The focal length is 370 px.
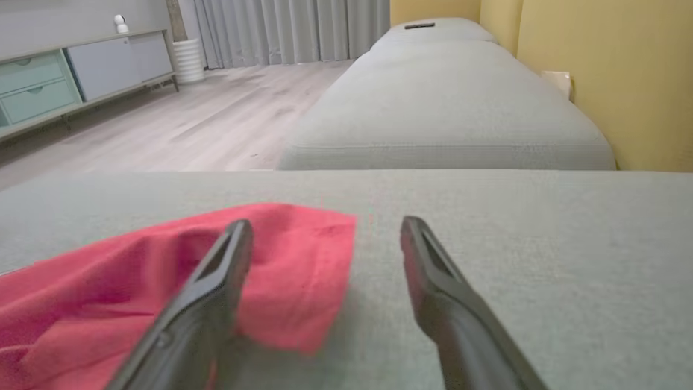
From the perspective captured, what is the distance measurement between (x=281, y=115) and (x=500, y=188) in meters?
1.865

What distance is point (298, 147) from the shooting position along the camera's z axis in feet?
2.158

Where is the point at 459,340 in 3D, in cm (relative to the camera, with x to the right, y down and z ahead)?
(2.1, 2.8, 7.1)

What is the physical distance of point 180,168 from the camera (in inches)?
59.62

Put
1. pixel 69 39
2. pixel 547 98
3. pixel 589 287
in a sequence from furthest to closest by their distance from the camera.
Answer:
pixel 69 39 > pixel 547 98 > pixel 589 287

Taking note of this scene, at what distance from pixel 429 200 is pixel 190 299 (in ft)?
0.957

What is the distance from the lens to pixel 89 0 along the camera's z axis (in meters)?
2.571

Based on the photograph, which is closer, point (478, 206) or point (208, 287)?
point (208, 287)

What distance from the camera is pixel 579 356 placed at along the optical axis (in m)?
0.195

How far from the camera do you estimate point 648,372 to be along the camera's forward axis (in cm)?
18.5

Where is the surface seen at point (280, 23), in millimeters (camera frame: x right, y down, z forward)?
(-676, -1741, 3709)

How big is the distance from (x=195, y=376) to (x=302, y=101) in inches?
93.63

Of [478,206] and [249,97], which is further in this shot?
[249,97]

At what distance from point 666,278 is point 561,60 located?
0.847m

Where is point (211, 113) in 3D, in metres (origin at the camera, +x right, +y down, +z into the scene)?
(-0.855, -0.515, 2.281)

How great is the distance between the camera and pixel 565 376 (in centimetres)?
18.6

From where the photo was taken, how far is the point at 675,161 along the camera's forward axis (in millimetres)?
508

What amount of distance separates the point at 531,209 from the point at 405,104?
428 millimetres

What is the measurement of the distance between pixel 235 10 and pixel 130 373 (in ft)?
14.034

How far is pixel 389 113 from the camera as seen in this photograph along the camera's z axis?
2.229 ft

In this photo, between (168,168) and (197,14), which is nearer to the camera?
(168,168)

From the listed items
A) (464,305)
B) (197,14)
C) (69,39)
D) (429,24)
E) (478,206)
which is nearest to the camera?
(464,305)

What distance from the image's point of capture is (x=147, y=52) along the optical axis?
2657mm
